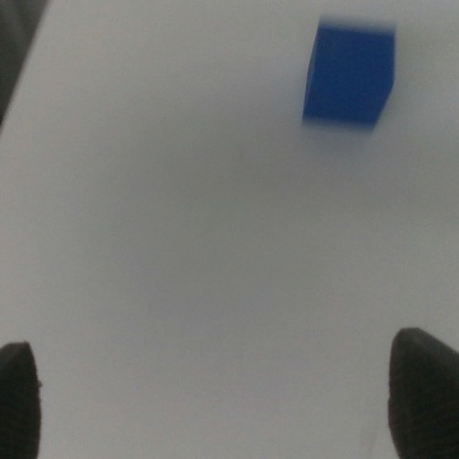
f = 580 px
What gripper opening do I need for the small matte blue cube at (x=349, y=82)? 4.9 cm
